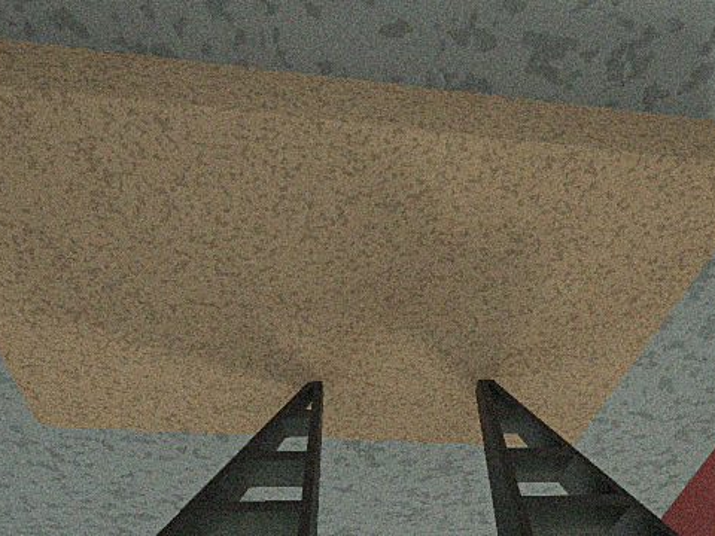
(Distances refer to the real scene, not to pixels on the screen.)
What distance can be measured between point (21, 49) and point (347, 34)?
0.201ft

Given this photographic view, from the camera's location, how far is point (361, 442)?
0.643 feet

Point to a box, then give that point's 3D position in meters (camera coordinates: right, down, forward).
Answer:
[301,237], at (-0.011, -0.006, 0.101)

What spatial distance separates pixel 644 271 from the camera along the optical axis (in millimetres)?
107

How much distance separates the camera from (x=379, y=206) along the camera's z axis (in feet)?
0.31

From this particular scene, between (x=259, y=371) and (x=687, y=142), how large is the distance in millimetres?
110

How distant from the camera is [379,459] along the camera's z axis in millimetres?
204

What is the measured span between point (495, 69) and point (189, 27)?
2.42 inches

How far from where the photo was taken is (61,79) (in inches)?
3.39

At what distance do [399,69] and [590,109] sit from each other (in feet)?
0.14

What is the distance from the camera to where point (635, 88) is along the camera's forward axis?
10.3cm

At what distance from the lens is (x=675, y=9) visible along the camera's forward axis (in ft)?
0.31

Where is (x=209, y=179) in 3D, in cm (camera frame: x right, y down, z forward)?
(-2.7, -1.6, 9.2)

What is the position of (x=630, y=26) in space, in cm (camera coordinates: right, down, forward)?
(5.4, -4.8, 9.5)

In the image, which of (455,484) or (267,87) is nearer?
(267,87)

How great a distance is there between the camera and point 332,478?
215mm
